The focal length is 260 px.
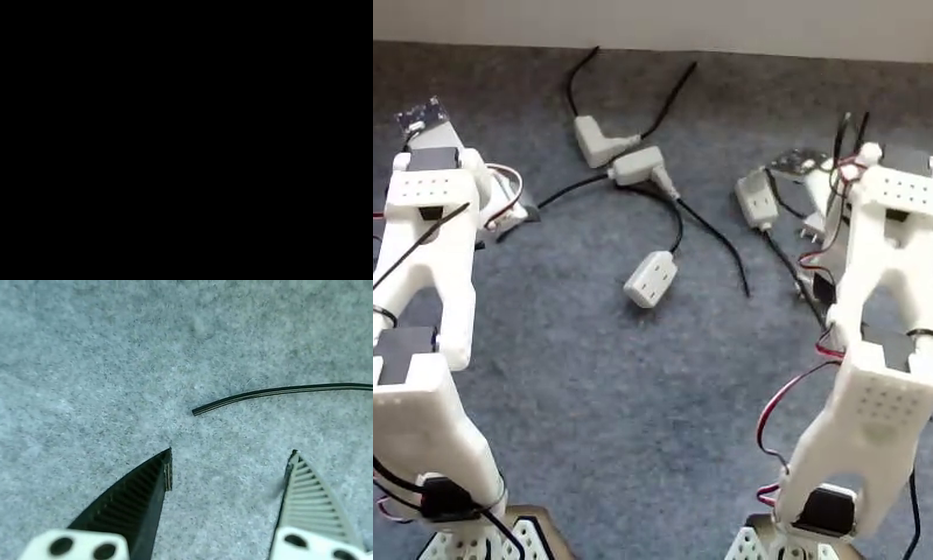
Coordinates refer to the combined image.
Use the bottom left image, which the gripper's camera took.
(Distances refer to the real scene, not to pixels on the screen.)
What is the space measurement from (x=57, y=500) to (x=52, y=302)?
0.110 m

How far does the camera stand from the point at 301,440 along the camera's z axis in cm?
15.9

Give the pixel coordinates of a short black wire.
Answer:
[280, 391]

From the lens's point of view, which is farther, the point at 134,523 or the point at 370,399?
the point at 370,399

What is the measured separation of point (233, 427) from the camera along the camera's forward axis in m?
0.153

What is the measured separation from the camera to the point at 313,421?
15.6cm

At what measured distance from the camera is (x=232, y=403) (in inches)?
5.88

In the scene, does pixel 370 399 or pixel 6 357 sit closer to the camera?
pixel 6 357

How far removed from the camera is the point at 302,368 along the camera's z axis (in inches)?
5.80

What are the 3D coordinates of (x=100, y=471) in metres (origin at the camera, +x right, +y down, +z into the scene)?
(-0.050, 0.030, 0.155)

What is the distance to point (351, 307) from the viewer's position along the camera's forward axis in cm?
14.1

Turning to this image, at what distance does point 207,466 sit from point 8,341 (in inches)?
4.94

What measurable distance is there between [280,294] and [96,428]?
121mm

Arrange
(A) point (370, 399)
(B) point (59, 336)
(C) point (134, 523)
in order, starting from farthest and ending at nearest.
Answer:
(A) point (370, 399), (B) point (59, 336), (C) point (134, 523)

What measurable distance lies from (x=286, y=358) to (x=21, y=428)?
150 mm

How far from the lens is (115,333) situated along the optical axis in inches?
5.34

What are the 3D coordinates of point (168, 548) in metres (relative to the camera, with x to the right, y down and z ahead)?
(-0.011, 0.084, 0.173)

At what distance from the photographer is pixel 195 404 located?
14.8 centimetres
